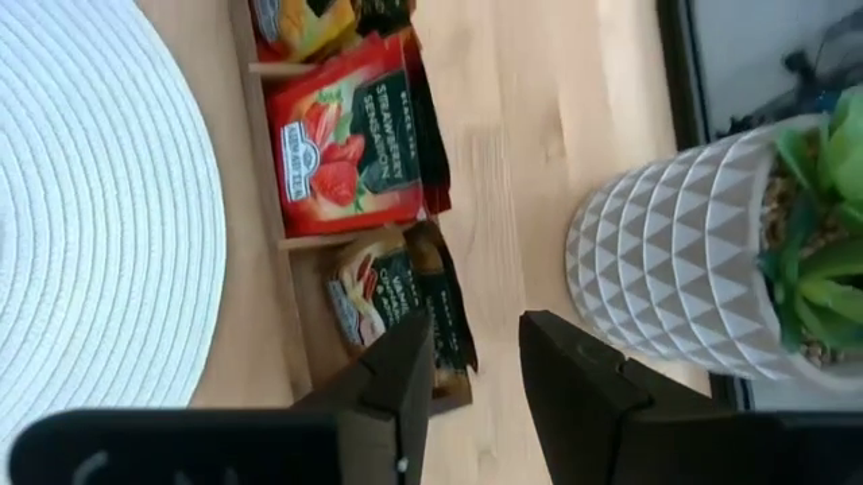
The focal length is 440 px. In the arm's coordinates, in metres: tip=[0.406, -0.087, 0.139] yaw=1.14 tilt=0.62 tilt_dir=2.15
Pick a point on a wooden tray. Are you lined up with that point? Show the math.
Wooden tray: pixel (290, 330)
Spot straight below the gripper: (365, 316)
Gap right in the picture ≈ -0.038 m
Gap up in the picture ≈ -0.008 m
Picture right, in the arm's axes = (cos(yaw), sin(yaw)) = (cos(1.14), sin(1.14)) = (0.418, 0.909)
Picture up, in the arm's axes = (-sin(yaw), cos(yaw)) = (-0.909, 0.418)
Move = gap right * picture right + gap up * picture up = -0.038 * (0.418, 0.909) + (-0.008) * (-0.909, 0.418) = (-0.009, -0.038) m
New position = tip + move = (0.406, -0.087) + (-0.009, -0.038) = (0.397, -0.125) m
Distance to move = sqrt((-0.009)^2 + (-0.038)^2) = 0.039 m
Lined up (within 0.02 m)? 0.039 >= 0.02, so no
